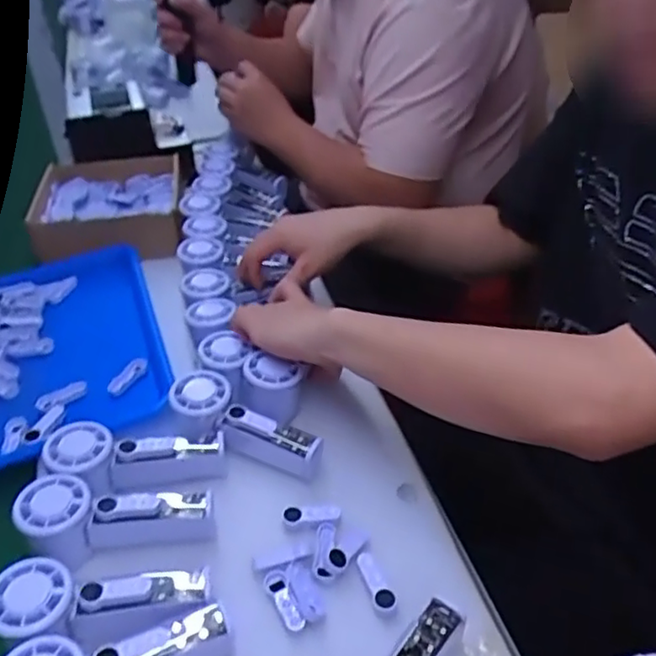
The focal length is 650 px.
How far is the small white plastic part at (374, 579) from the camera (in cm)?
50.5
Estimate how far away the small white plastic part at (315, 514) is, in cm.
55.3
